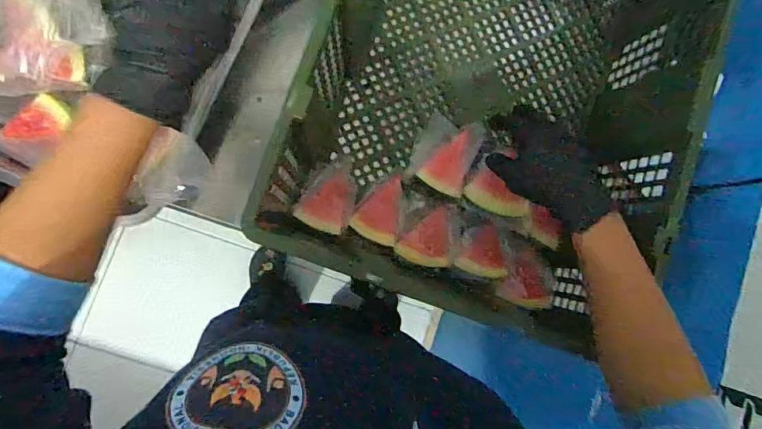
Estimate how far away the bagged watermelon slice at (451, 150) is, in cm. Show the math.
Edge pixels: (475, 122), (445, 194)
True size ≈ 9.5 cm
Apparent size = √((475 - 445)² + (194 - 122)²) = 78 px
Focal length ≈ 450 px
Depth = focal length × true size / apparent size = 450 × 9.5 / 78 = 54.8 cm
